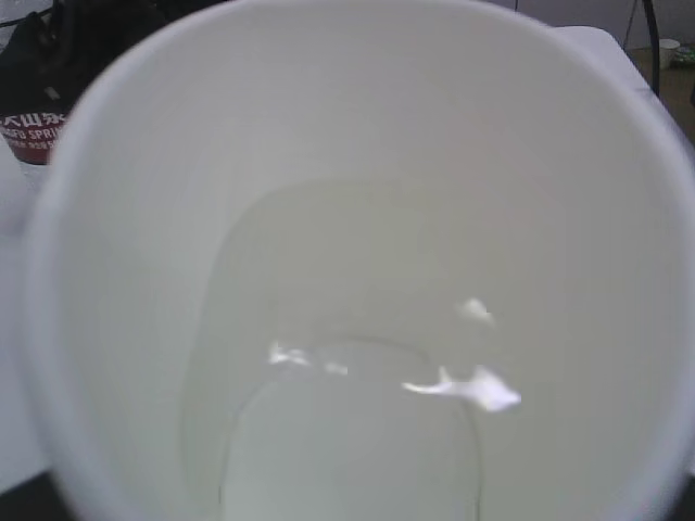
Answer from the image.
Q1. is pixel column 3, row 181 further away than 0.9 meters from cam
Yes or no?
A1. No

